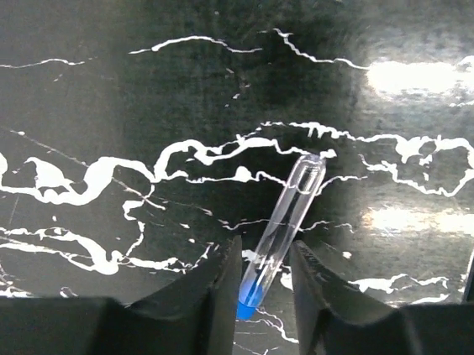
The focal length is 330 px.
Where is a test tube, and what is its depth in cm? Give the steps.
Position in the image: (283, 227)
Edge pixels: (239, 318), (317, 154)
Apparent span = sqrt((317 - 239)^2 + (318 - 154)^2) = 182 px
Actual span ≈ 8.6 cm
Depth = focal length * actual span / apparent span = 330 * 8.6 / 182 = 15.6 cm
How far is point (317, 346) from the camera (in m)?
0.070
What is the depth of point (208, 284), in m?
0.091
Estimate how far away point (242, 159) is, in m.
0.143
